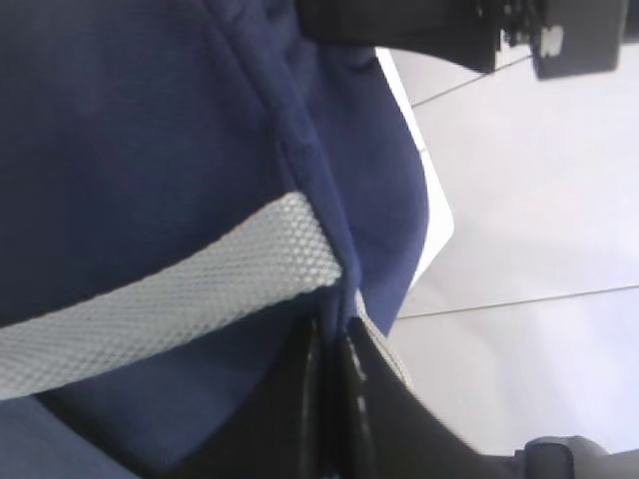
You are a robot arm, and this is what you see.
Q: Distance of the point at column 510, row 112 from the lens? Use metres. No need to be exact.
A: 0.70 meters.
Q: Guess how far the point at column 614, row 337 is from the lens. Use metres. No need to be exact.
A: 0.68 meters.
Q: In this photo, does the point at column 530, row 384 lie less than 0.4 meters from the point the shot was taken from? (yes/no)
A: No.
Q: Depth reading at the point at column 438, row 224? Use metres. No need to be exact.
A: 0.73 meters.
Q: depth from camera for the point at column 466, row 420
Use metres. No need to be exact.
A: 0.83 meters.
